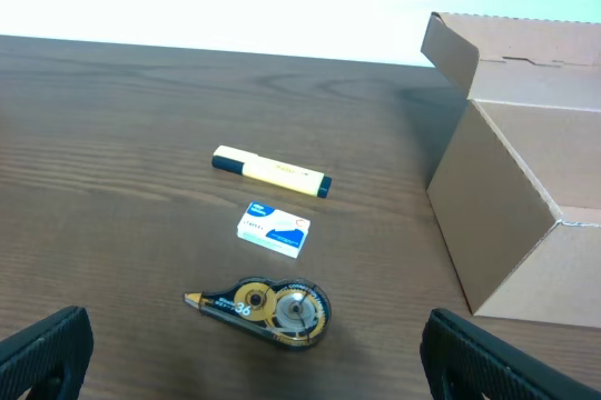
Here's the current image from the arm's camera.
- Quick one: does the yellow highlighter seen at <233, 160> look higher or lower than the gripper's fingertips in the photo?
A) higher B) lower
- A
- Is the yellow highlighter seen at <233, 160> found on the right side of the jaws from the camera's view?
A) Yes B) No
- B
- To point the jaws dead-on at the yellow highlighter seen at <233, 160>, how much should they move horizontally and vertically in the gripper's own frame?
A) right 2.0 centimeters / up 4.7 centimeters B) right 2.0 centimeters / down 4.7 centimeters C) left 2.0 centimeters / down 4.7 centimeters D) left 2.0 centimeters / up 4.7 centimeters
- C
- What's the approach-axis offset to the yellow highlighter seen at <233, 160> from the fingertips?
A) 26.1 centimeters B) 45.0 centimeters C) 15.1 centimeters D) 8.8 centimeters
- A
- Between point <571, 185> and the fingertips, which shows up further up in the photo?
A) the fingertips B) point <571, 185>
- B
